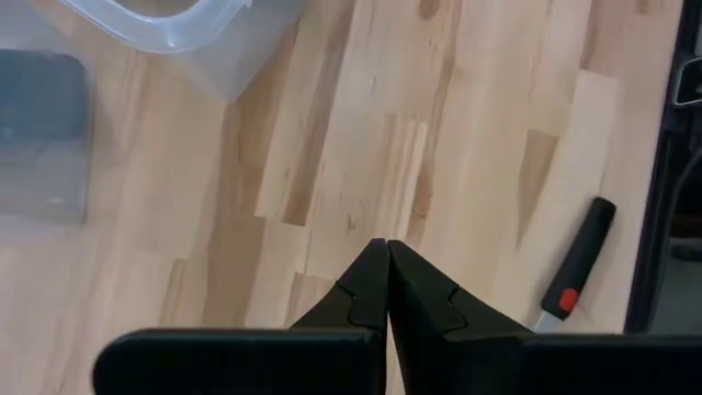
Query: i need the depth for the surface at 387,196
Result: ~31.5 centimeters.
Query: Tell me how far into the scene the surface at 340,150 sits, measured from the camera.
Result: ~31.2 centimeters.
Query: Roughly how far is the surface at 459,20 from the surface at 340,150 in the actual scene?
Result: ~16.6 centimeters.
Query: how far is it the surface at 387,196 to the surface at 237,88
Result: ~16.0 centimeters.
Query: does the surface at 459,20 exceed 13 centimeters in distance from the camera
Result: Yes.
